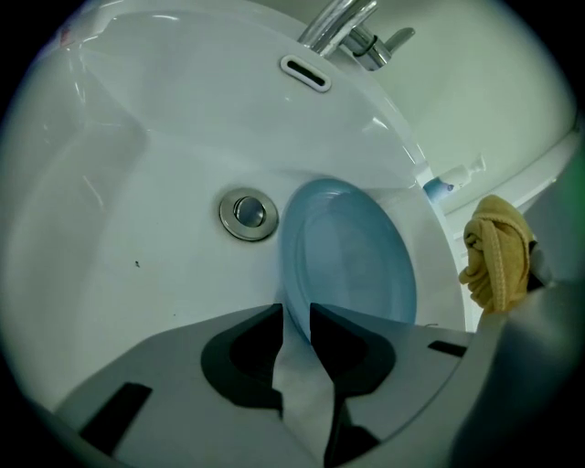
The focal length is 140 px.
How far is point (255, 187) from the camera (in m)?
0.15
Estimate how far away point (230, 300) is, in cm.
10.1
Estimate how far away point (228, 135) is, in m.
0.12
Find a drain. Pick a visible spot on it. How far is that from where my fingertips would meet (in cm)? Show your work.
Where the fingertips would meet: at (304, 298), depth ≈ 11.0 cm
Drain: at (248, 213), depth ≈ 13.6 cm
Forward = object depth − fingertip depth = 13.6 − 11.0 = 2.6 cm
Right of the fingertips ≈ -5.5 cm
Down from the fingertips ≈ -7.6 cm
Total distance = √(forward² + right² + down²) = √(2.6² + (-5.5)² + (-7.6)²) = 9.7 cm
